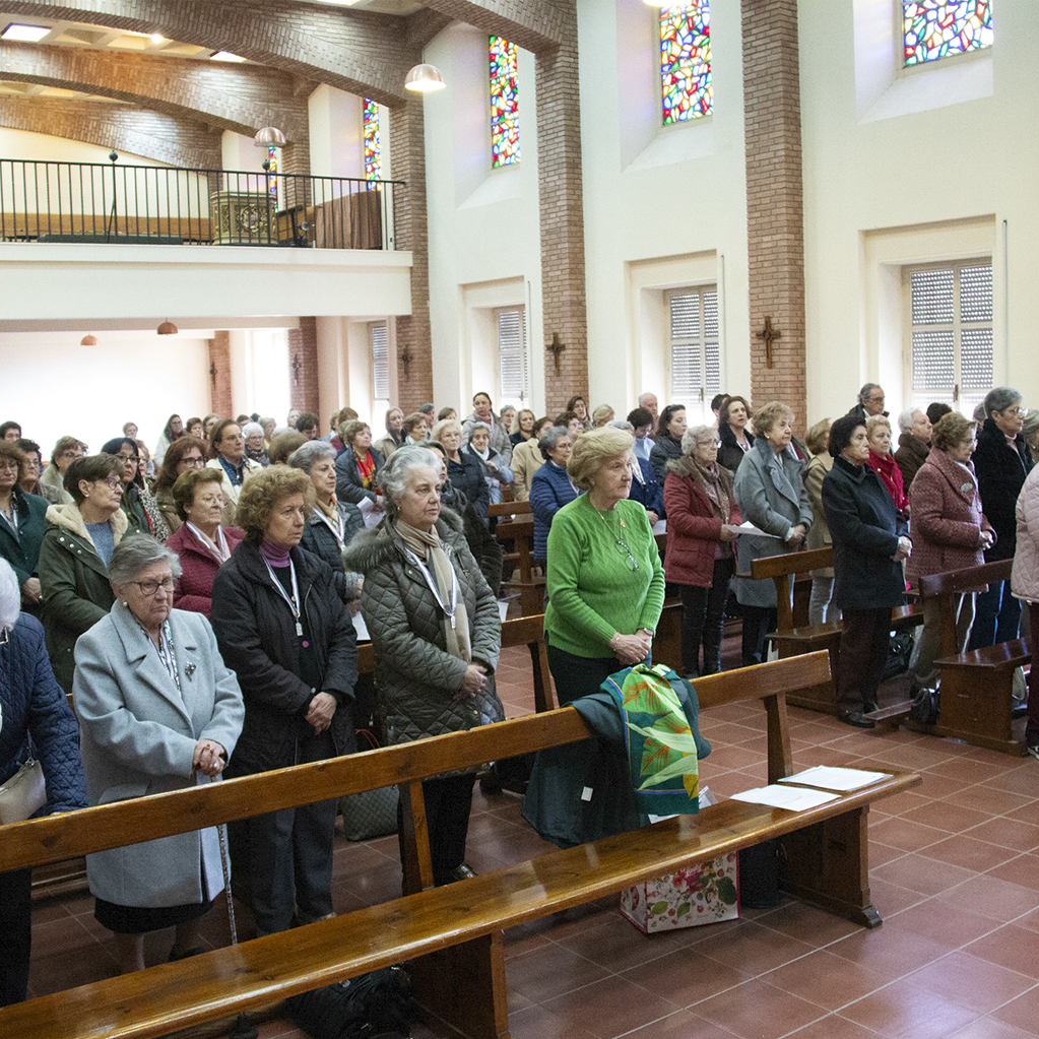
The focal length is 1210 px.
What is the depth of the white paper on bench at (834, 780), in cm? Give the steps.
Endpoints: (778, 781), (891, 776)
Physical span ≈ 40.1 cm
Span in the image = sqrt((891 - 778)^2 + (781 - 776)^2) = 113 px
Distance = focal length * physical span / span in the image = 1210 * 40.1 / 113 = 429.4 cm
